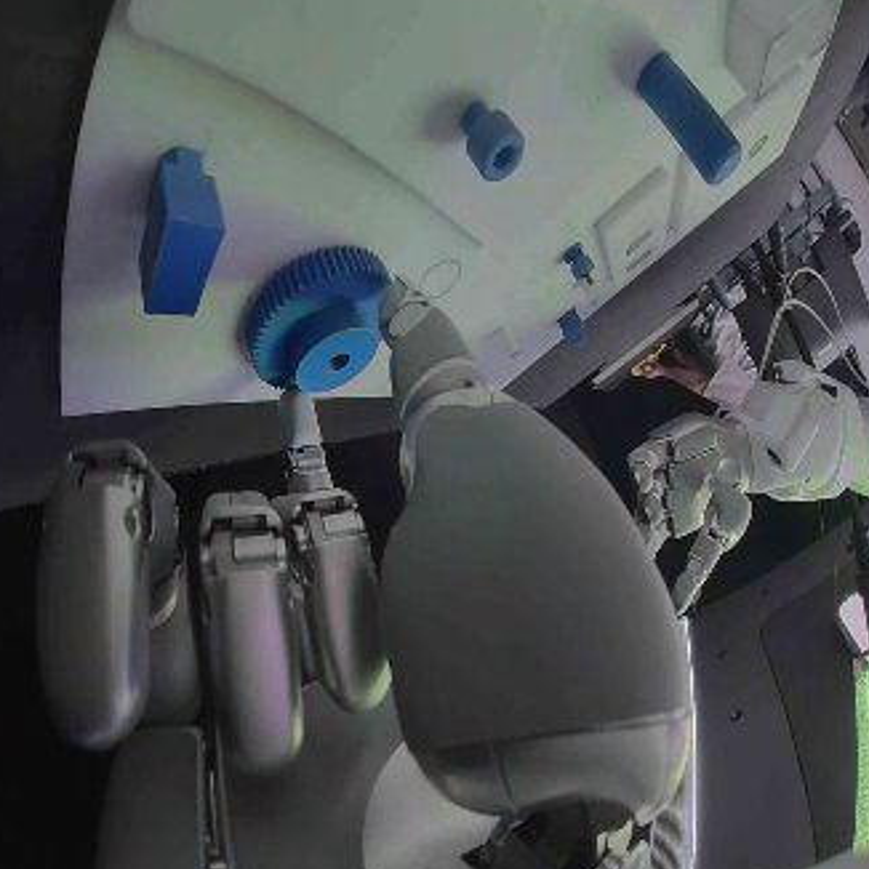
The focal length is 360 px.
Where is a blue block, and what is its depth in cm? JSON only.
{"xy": [179, 225], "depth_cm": 5.3}
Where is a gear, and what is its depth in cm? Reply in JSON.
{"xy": [321, 315], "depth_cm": 11.6}
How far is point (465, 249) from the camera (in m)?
0.146
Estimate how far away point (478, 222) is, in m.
0.115
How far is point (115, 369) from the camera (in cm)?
10.2
